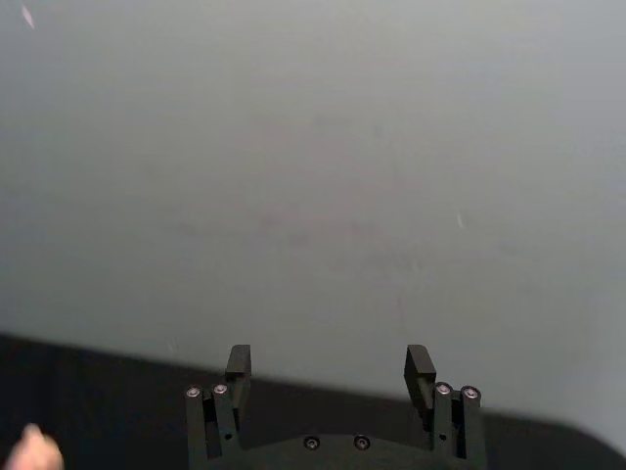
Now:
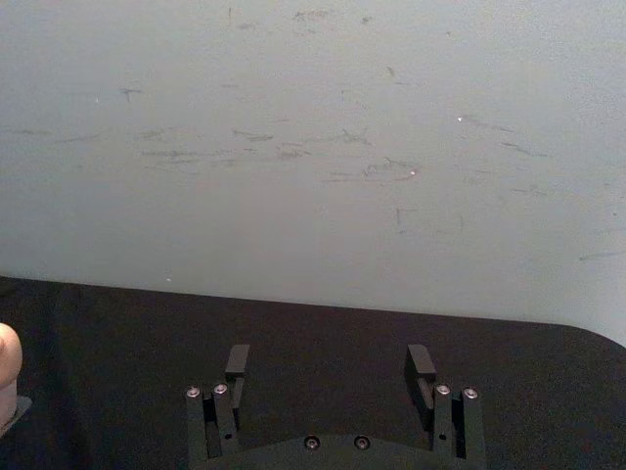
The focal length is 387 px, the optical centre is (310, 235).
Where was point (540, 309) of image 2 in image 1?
[534, 404]
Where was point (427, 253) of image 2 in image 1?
[425, 341]
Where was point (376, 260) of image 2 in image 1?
[375, 345]
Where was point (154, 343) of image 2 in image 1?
[152, 419]
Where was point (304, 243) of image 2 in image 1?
[307, 323]
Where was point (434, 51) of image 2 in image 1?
[438, 161]
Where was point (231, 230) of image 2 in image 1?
[237, 306]
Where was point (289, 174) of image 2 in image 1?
[297, 258]
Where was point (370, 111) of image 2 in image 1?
[377, 207]
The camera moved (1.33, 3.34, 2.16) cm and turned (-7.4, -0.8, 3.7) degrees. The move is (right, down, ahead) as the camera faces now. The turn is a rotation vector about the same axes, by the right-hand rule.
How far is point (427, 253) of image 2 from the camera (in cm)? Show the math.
Same point in image 1: (425, 341)
Lens distortion: small
With the camera's turn undone = (425, 341) rotated by (7.4, 0.8, -3.7) degrees = (433, 282)
Disparity in y = 282 - 253 = 29 px
Pixels from centre = 282 - 235 = 47 px
Depth = (focal length · move down - pixels from centre · move ahead) / disparity = (387 · 3.34 - 47 · 2.16) / 29 = (1292.58 - 101.52) / 29 = 1191.06 / 29 = 41.1 cm
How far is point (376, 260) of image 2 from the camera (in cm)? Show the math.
Same point in image 1: (375, 345)
Lens distortion: small
With the camera's turn undone = (375, 345) rotated by (7.4, 0.8, -3.7) degrees = (384, 288)
Disparity in y = 288 - 260 = 28 px
Pixels from centre = 288 - 235 = 53 px
Depth = (focal length · move down - pixels from centre · move ahead) / disparity = (387 · 3.34 - 53 · 2.16) / 28 = (1292.58 - 114.48) / 28 = 1178.1 / 28 = 42.1 cm
